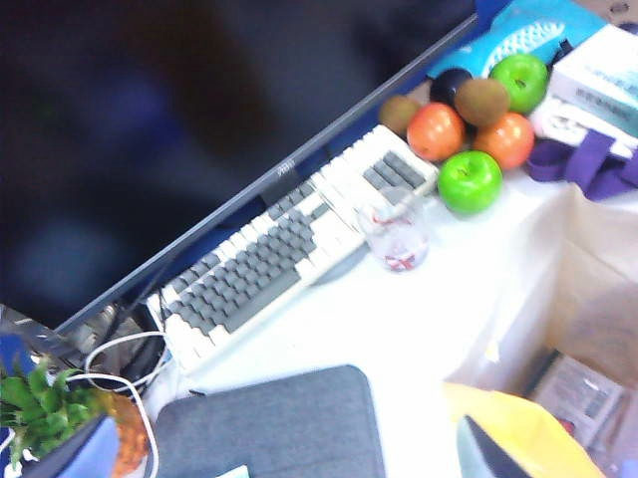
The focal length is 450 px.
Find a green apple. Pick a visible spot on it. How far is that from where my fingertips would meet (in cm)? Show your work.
Where the fingertips would meet: at (283, 421), depth: about 9.5 cm
Green apple: at (471, 176), depth: about 57.3 cm
Ahead = object depth - fingertip depth = 57.3 - 9.5 = 47.8 cm
Right of the fingertips: about 19.1 cm
Down from the fingertips: about -11.8 cm
Straight-line distance = sqrt(ahead^2 + right^2 + down^2) = sqrt(47.8^2 + 19.1^2 + (-11.8)^2) = 52.8 cm
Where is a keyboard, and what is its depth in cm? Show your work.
Pixel: (215, 303)
Edges: (166, 340), (413, 154)
Apparent size = sqrt((413 - 166)^2 + (340 - 154)^2) = 309 px
Actual size: about 43.0 cm
Depth = focal length * actual size / apparent size = 450 * 43.0 / 309 = 62.6 cm
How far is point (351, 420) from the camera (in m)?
0.491
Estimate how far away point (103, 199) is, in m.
0.435
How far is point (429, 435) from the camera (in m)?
0.479
